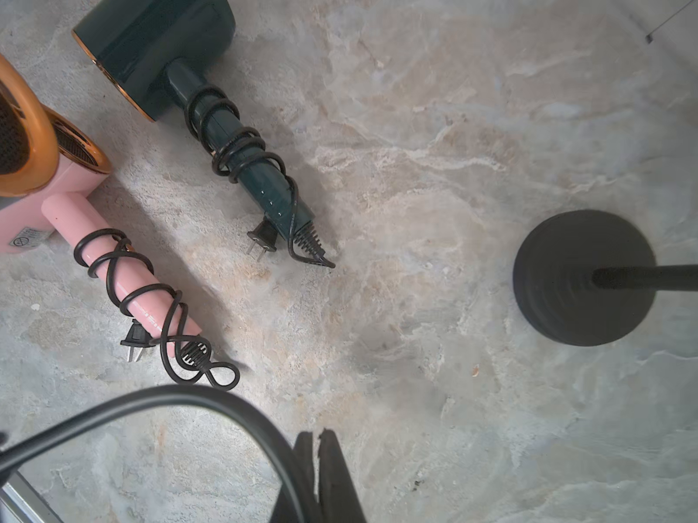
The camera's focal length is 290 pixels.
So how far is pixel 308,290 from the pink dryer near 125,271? ~16.2 cm
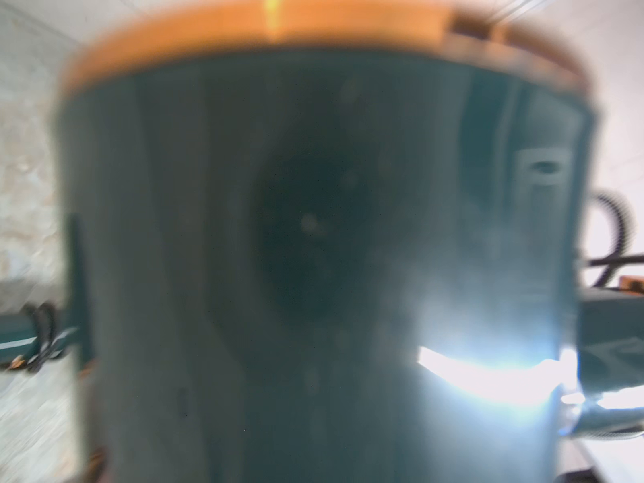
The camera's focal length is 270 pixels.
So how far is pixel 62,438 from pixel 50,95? ~31.8 cm
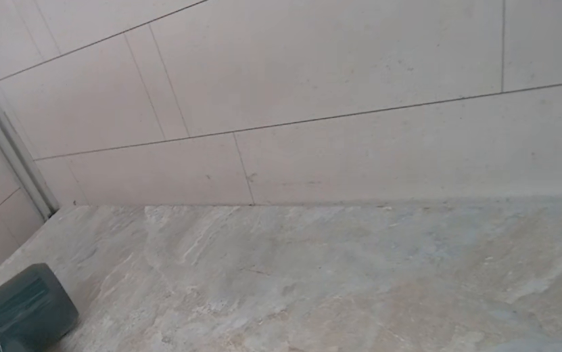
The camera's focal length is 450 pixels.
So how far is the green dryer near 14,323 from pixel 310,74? ~35.0 cm
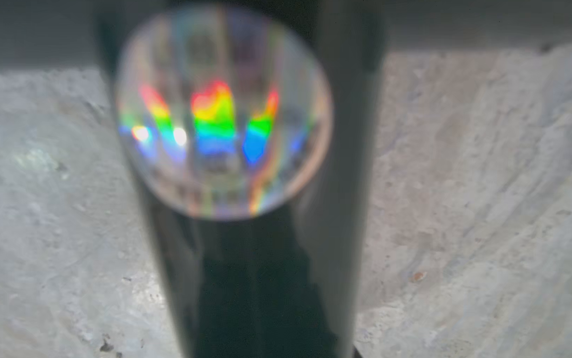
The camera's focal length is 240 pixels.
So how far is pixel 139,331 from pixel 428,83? ~13.6 cm
